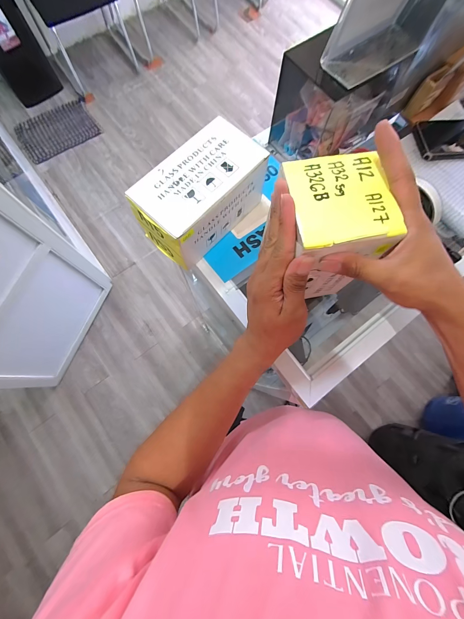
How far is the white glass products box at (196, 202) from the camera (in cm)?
36.7
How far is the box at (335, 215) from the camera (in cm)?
29.8
